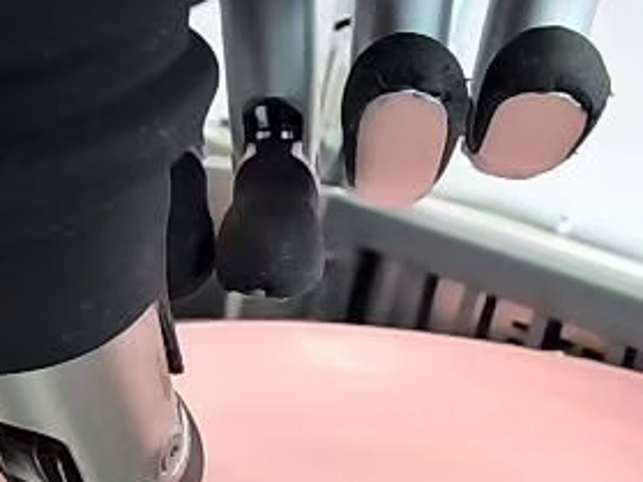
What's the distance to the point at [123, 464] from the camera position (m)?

0.080 m

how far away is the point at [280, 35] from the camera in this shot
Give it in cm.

13.6 cm

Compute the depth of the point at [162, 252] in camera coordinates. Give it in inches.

2.7 in

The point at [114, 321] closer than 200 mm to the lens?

yes

